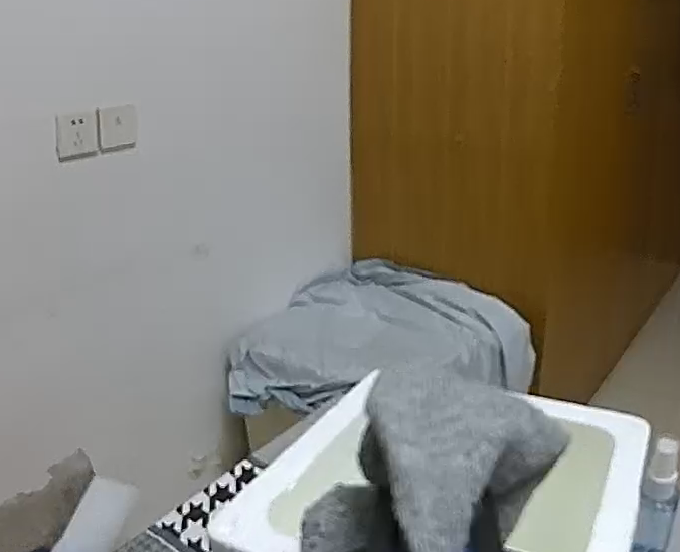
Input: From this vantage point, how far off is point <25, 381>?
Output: 104.0 cm.
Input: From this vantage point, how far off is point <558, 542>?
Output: 22.7 cm.
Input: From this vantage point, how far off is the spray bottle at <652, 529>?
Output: 34.6 cm.
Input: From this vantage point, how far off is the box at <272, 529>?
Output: 24.8 cm.
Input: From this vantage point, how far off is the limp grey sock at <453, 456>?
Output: 9.6 cm.
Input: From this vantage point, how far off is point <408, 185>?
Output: 158.3 cm.
